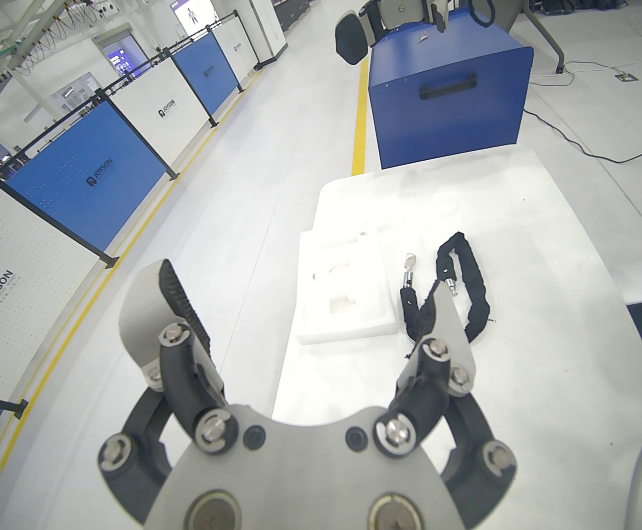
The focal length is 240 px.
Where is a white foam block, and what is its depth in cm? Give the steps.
Location: (344, 286)
Opposite edges: (297, 288), (386, 278)
Size in the image = sqrt((386 - 297)^2 + (288 - 278)^2) = 90 px
Actual size: about 19.9 cm
Distance = focal length * actual size / size in the image = 240 * 19.9 / 90 = 53.1 cm
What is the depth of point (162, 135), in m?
3.221
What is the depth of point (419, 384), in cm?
7.3
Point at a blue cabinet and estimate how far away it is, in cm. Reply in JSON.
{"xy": [446, 106], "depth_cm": 64.9}
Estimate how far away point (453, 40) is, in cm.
68.3
